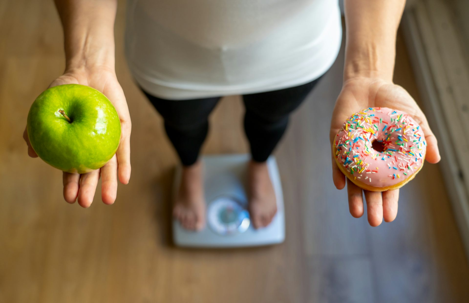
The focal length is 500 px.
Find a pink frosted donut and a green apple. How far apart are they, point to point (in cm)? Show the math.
Pink frosted donut: at (380, 148), depth: about 51.7 cm
Green apple: at (74, 128), depth: about 44.7 cm
Difference across the image: about 29.4 cm
Depth difference = 51.7 - 44.7 = 7.0 cm
Distance = sqrt(difference across the image^2 + depth difference^2) = sqrt(29.4^2 + 7.0^2) = 30.2 cm
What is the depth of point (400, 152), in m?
0.482
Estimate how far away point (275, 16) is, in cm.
47.4
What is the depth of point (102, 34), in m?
0.492
